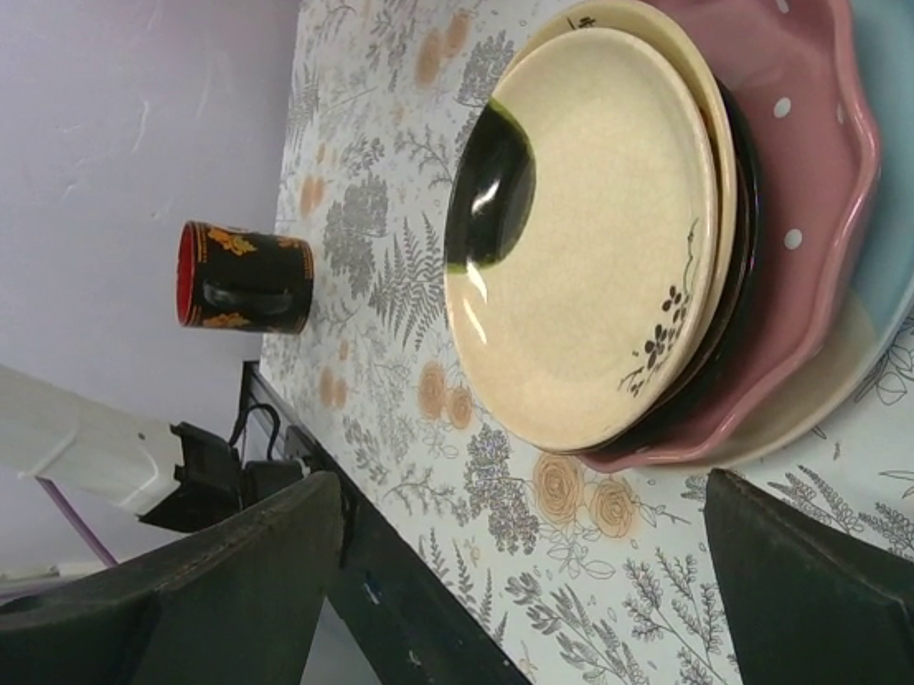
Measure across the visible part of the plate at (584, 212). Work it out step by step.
True size ~ 14.4 cm
Opposite edges: (544, 444), (617, 31)
Size in pixels = sqrt((617 - 544)**2 + (444 - 31)**2) = 419 px
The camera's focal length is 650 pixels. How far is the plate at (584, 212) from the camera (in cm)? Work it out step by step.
Distance = focal length * true size / size in pixels = 650 * 14.4 / 419 = 22.3 cm
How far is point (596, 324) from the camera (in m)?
0.244
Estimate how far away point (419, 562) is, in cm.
45.1
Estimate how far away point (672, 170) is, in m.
0.208
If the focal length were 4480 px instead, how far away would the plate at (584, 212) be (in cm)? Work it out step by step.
Distance = focal length * true size / size in pixels = 4480 * 14.4 / 419 = 154.0 cm
